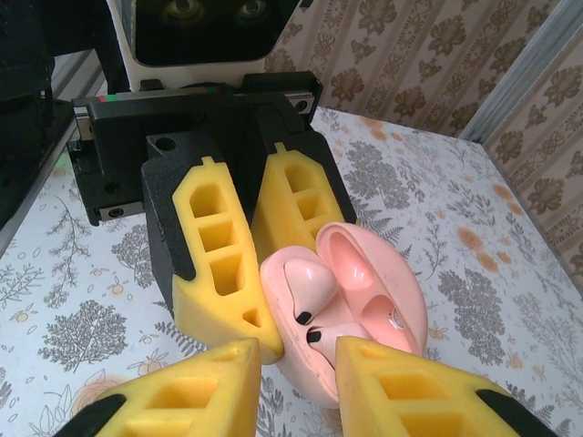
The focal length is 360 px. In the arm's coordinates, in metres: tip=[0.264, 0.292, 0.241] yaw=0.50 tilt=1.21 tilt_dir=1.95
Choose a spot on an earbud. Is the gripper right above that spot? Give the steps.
Earbud: pixel (312, 282)
Spot straight below the gripper: (298, 353)
Offset right in the picture ≈ 0.001 m
Offset up in the picture ≈ 0.016 m
Picture right, in the arm's axes = (cos(yaw), sin(yaw)) = (cos(0.50), sin(0.50)) = (0.878, 0.479)
Picture up, in the arm's axes = (-sin(yaw), cos(yaw)) = (-0.479, 0.878)
Move = offset right × picture right + offset up × picture up = 0.001 × (0.878, 0.479) + 0.016 × (-0.479, 0.878) = (-0.007, 0.015) m
New position = tip + move = (0.264, 0.292) + (-0.007, 0.015) = (0.257, 0.307) m
Distance to move = √((-0.007)² + 0.015²) = 0.017 m
Lined up (within 0.02 m)? 0.017 < 0.02, so yes
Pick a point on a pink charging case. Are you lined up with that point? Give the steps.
Pink charging case: pixel (377, 296)
Spot straight below the gripper: (298, 353)
Offset right in the picture ≈ 0.021 m
Offset up in the picture ≈ 0.016 m
Picture right, in the arm's axes = (cos(yaw), sin(yaw)) = (cos(0.50), sin(0.50)) = (0.878, 0.479)
Picture up, in the arm's axes = (-sin(yaw), cos(yaw)) = (-0.479, 0.878)
Move = offset right × picture right + offset up × picture up = 0.021 × (0.878, 0.479) + 0.016 × (-0.479, 0.878) = (0.011, 0.024) m
New position = tip + move = (0.264, 0.292) + (0.011, 0.024) = (0.275, 0.316) m
Distance to move = √(0.011² + 0.024²) = 0.026 m
Lined up (within 0.02 m)? 0.026 ≥ 0.02, so no
